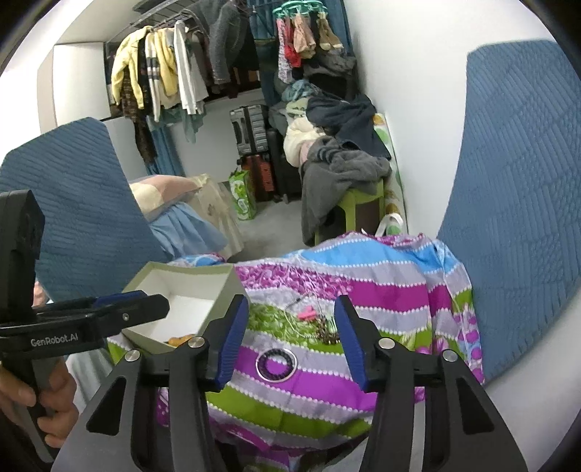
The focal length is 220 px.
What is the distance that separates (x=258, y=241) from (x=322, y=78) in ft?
4.19

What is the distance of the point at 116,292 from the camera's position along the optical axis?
1.326 ft

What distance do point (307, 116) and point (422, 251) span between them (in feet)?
3.38

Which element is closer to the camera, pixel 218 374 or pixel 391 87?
pixel 218 374

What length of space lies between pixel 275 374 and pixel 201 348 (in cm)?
29.0

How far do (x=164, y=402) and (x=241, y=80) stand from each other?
1727 millimetres

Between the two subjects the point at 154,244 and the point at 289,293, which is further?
the point at 154,244

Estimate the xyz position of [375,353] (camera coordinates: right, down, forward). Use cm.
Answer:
(3.3, 4.2, 7.2)

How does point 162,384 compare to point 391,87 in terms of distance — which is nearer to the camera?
point 162,384

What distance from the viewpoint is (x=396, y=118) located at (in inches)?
30.35

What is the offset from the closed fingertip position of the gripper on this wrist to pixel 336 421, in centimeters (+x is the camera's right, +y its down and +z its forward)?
(6.7, 22.4, 11.2)

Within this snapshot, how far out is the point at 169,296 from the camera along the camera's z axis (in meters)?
0.50

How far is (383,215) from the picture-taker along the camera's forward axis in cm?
93.5

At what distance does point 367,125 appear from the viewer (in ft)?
3.17

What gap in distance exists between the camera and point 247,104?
6.309 ft

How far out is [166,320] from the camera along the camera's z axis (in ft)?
1.43

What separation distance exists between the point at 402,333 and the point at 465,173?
1.092 feet

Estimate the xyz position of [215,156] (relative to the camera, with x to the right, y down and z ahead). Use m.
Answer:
(-0.832, -0.976, 2.325)

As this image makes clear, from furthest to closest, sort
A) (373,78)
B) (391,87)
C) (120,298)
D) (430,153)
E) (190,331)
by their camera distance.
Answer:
(373,78)
(391,87)
(430,153)
(190,331)
(120,298)

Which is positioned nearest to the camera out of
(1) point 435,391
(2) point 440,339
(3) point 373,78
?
(1) point 435,391

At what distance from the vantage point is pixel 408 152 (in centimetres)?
73.1

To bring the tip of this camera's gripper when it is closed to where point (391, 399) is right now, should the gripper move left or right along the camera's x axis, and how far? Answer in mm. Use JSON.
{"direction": "right", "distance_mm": 30}

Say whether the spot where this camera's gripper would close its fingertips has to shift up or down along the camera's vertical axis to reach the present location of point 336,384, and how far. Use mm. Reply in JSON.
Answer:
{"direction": "down", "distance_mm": 175}

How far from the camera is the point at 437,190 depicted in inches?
21.06

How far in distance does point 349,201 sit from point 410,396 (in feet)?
2.66

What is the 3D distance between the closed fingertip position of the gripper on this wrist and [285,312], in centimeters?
30.0

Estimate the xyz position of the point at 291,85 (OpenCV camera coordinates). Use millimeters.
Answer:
(22, -1200, 1407)
